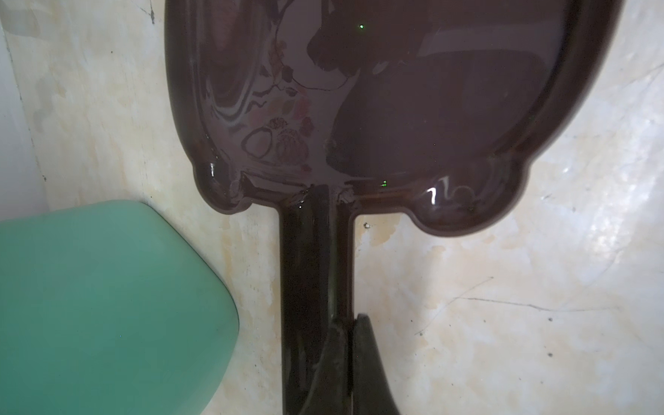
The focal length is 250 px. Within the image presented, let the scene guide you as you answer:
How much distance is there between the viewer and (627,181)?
0.09m

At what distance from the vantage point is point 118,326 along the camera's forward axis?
0.16 metres

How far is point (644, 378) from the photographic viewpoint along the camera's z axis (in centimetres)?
10.2

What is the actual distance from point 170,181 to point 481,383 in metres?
0.26

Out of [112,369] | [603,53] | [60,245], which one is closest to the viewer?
[603,53]

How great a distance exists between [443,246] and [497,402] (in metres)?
0.09

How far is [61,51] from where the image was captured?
0.837 ft

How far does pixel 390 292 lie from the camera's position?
14.8 centimetres

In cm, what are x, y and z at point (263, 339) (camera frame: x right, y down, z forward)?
(-5.6, 10.2, 22.1)

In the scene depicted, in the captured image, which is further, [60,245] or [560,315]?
[60,245]

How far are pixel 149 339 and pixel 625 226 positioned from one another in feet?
0.82

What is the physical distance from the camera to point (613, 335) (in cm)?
10.2

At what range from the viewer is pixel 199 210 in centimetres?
21.5

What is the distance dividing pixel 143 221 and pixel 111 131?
0.317 feet

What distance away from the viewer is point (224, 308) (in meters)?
0.21

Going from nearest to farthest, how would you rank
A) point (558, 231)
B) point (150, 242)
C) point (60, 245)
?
point (558, 231), point (60, 245), point (150, 242)

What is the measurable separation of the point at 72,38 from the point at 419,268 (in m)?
0.36

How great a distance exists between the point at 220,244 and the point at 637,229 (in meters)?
0.24

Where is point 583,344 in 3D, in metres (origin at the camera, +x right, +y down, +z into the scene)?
(0.112, 0.057, 0.109)

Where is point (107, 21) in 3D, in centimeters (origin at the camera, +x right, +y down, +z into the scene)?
(-18.2, -14.2, 20.7)

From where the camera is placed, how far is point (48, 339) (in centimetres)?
14.1

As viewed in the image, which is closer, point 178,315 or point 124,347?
point 124,347
